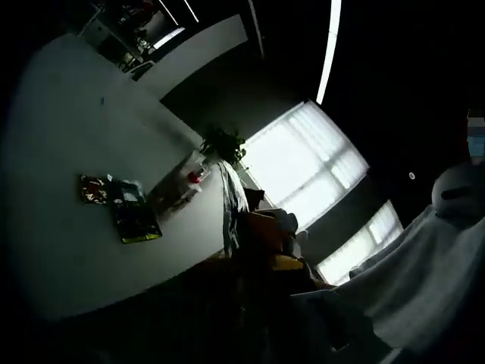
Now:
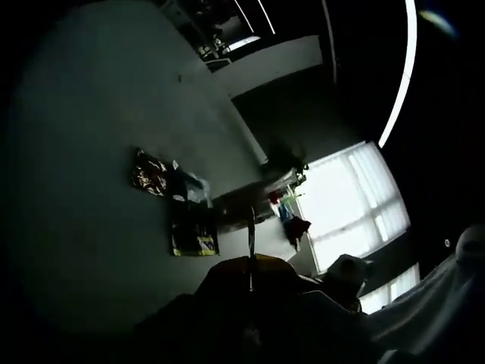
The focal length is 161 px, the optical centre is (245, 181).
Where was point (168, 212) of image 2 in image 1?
[112, 213]
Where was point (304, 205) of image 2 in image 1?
[256, 176]
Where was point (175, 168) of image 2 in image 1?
[110, 180]
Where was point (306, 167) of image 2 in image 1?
[243, 142]
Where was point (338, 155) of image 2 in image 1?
[278, 121]
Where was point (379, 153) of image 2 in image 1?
[319, 109]
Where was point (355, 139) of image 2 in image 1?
[293, 102]
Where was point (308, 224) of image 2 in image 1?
[262, 192]
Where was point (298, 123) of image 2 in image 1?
[232, 101]
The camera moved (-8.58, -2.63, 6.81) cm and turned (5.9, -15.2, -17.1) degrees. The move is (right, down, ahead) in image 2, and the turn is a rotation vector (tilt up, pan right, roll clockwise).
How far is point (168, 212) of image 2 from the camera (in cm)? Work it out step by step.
Same point in image 1: (112, 213)
Lens distortion: too large to triangulate
Depth by eye ≈ 21.5 cm
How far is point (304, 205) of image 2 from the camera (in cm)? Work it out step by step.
Same point in image 1: (256, 176)
Lens distortion: small
With the camera's turn undone = (256, 176) rotated by (-5.9, 15.2, 17.1) degrees = (299, 203)
Shift in x = 299 - 304 = -5 px, too small to triangulate
Depth by eye ≈ 239.9 cm
